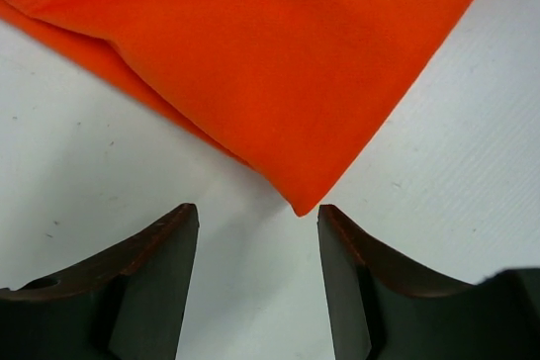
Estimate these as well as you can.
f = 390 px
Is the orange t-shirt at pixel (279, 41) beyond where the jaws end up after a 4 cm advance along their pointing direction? yes
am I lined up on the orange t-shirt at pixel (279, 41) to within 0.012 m no
